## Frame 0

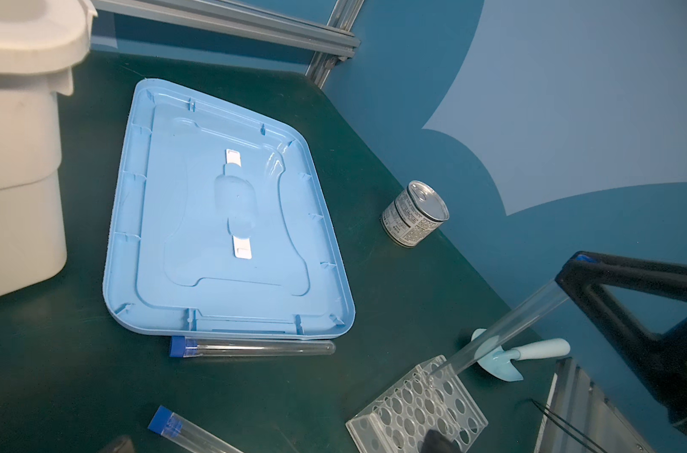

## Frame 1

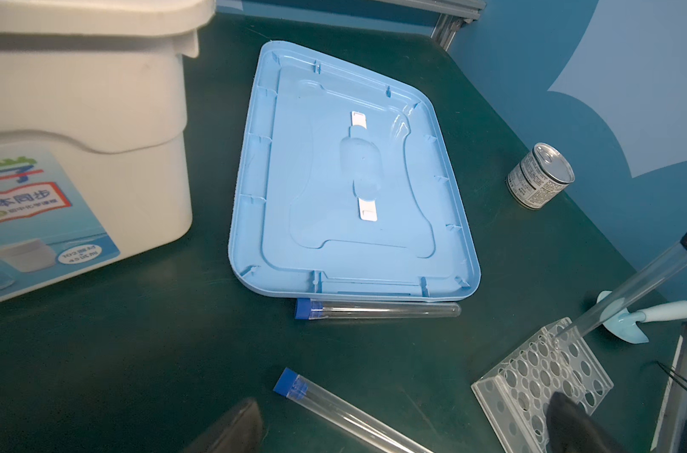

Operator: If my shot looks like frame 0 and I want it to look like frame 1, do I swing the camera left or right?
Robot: left
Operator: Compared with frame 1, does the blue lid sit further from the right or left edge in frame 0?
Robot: right
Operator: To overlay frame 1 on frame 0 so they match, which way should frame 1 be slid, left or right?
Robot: left
